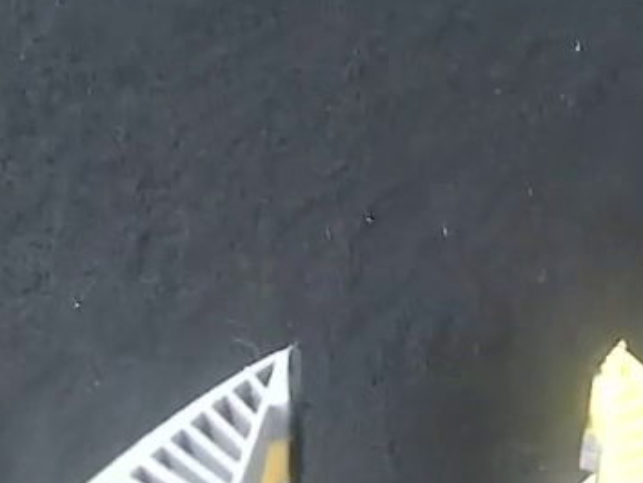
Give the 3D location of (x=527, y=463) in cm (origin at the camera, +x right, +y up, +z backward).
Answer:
(4.6, -5.0, -18.0)

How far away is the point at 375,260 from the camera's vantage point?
207 millimetres

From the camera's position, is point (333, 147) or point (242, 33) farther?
point (242, 33)

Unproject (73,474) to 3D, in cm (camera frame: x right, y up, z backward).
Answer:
(-5.5, -5.2, -19.0)

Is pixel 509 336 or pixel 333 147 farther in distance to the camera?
pixel 333 147

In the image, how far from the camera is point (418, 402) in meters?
0.189

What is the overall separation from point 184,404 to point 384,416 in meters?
0.047

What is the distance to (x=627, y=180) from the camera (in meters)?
0.209

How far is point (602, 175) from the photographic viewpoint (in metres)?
0.211

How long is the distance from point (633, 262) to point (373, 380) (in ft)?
0.232

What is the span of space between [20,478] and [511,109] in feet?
0.499

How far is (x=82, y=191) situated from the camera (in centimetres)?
22.4

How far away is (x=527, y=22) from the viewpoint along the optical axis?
0.236 m

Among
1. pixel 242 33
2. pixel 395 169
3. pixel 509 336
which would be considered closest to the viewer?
pixel 509 336

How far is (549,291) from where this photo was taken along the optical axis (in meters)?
0.198

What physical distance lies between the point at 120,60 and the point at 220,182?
2.09 inches

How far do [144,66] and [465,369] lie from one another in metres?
0.127

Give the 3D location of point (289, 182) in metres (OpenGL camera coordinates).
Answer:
(-0.008, 0.016, -0.219)

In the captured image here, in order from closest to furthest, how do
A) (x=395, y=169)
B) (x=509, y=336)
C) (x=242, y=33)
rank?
(x=509, y=336) < (x=395, y=169) < (x=242, y=33)

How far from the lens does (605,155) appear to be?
214 mm

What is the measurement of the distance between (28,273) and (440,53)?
12.5 cm

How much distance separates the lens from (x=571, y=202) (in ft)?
0.684

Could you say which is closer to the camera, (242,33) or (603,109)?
(603,109)
